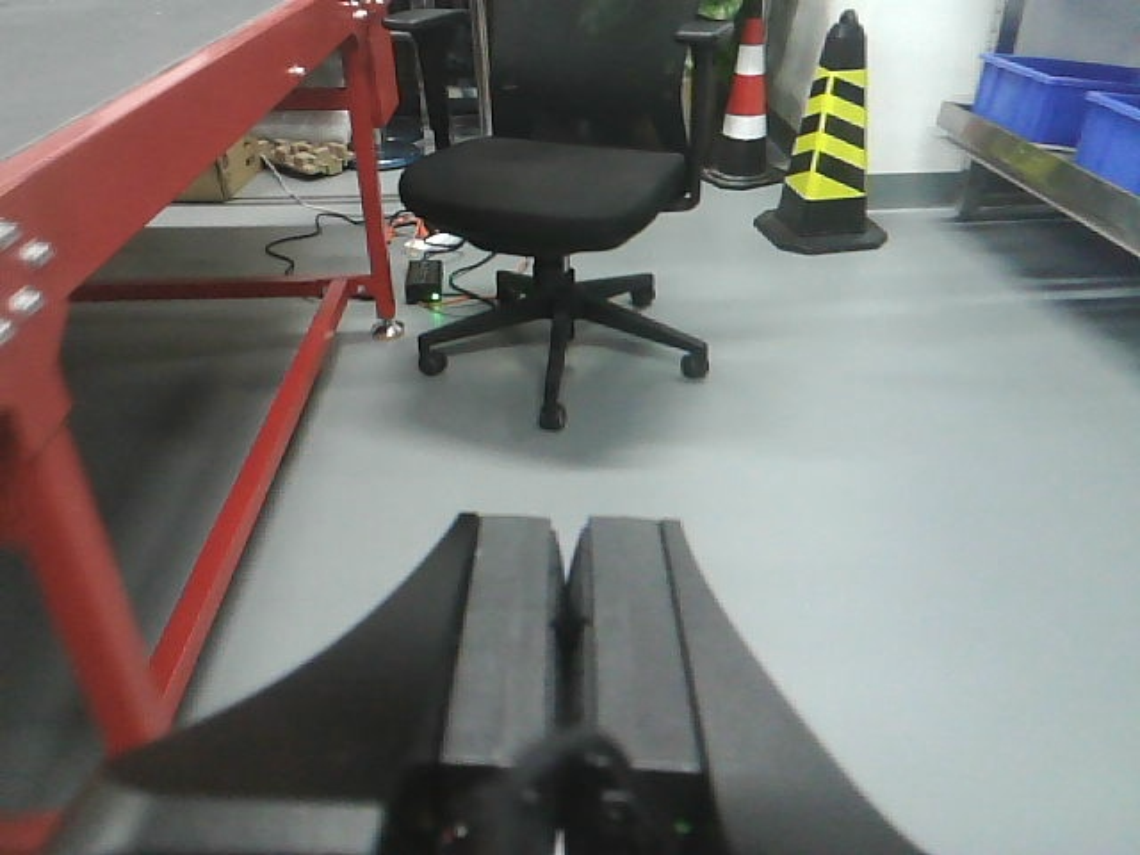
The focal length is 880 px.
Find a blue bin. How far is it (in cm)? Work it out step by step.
Location: (1110, 138)
Opposite edges: (1107, 93), (1107, 179)
Apparent size = 179 - 93 = 86 px
Actual size ≈ 17.9 cm
Distance = focal length * actual size / apparent size = 880 * 17.9 / 86 = 183.2 cm
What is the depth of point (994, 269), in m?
2.348
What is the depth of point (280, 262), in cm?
245.3
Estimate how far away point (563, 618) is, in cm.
10.5
